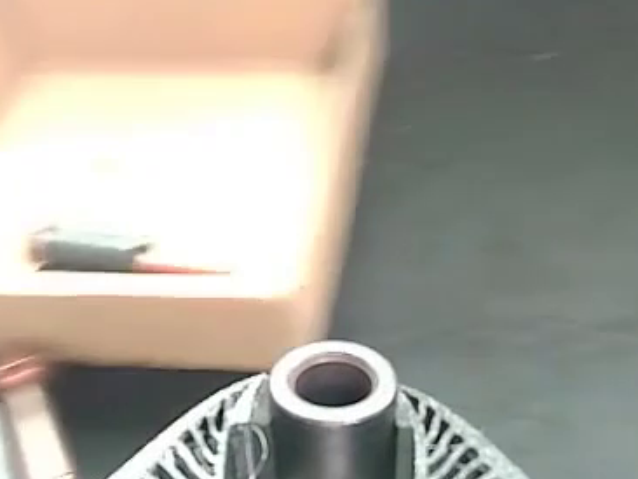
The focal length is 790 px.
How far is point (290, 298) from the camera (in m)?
0.216
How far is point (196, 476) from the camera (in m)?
0.102
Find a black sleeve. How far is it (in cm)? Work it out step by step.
Pixel: (330, 457)
Opposite edges: (274, 465), (396, 465)
Span in pixels = 396 − 274 = 122 px
Physical span ≈ 1.8 cm
Distance = focal length × physical span / span in pixels = 790 × 1.8 / 122 = 11.7 cm
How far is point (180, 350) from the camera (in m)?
0.233
